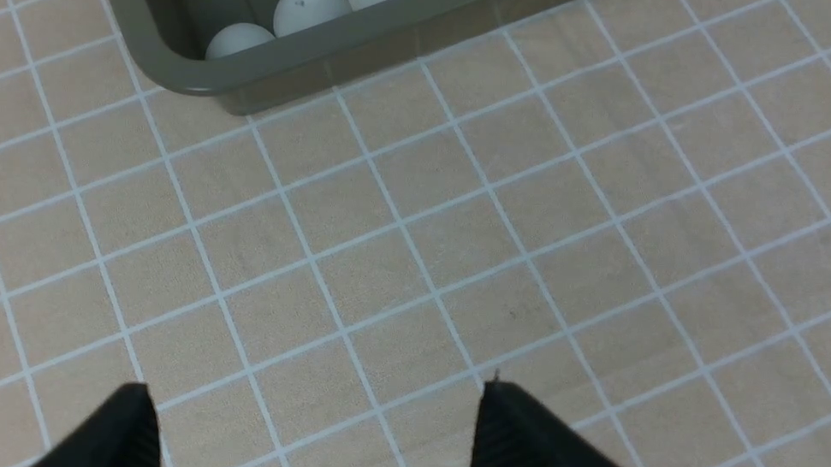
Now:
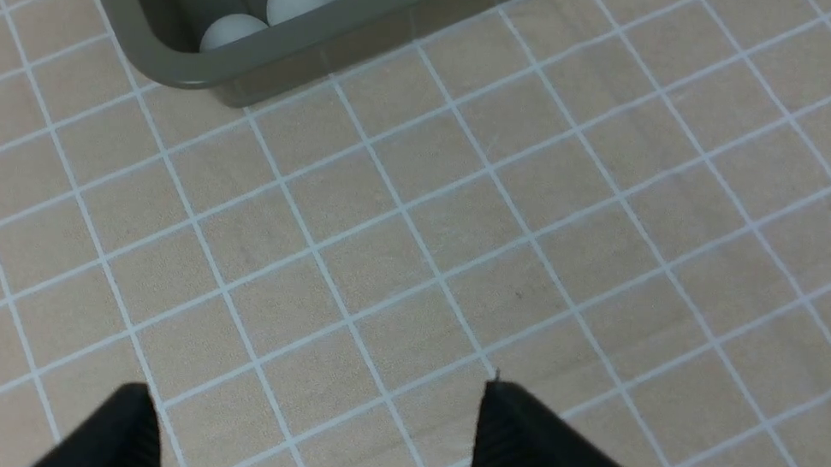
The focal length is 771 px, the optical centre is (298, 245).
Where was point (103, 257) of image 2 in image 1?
[100, 259]
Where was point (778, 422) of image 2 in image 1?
[764, 451]
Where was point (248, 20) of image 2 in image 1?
[255, 30]
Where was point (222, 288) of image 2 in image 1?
[219, 295]
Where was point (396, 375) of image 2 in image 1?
[388, 388]
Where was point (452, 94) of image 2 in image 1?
[454, 112]
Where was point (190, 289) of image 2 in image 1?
[186, 294]
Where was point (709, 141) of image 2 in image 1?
[706, 170]
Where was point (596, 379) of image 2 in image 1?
[585, 401]
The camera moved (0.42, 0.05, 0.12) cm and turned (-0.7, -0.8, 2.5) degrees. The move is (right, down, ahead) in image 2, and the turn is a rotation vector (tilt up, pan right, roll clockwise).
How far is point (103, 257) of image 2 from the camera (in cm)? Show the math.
Same point in image 1: (100, 259)
Lens distortion: small
Corrected for the turn = (100, 259) rotated by (0.7, 0.8, -2.5) degrees = (112, 258)
Parallax in x = 112 - 103 = 9 px, too small to triangulate
Depth: about 37.5 cm
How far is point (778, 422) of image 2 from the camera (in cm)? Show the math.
Same point in image 1: (764, 451)
Lens distortion: small
Corrected for the turn = (764, 451) rotated by (0.7, 0.8, -2.5) degrees = (786, 422)
Parallax in x = 786 - 778 = 8 px, too small to triangulate
Depth: about 33.4 cm
